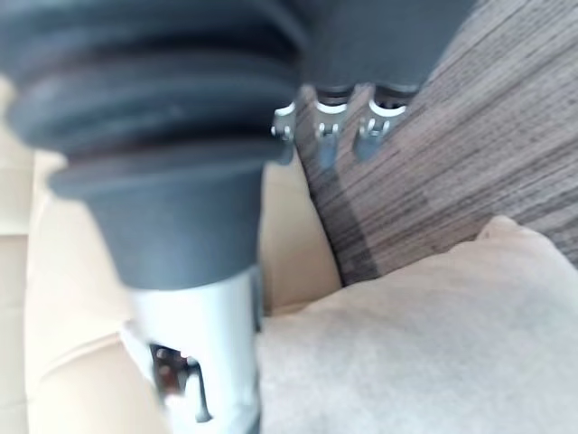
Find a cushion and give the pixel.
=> (x=434, y=343)
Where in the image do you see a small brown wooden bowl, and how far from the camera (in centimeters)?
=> Small brown wooden bowl not found
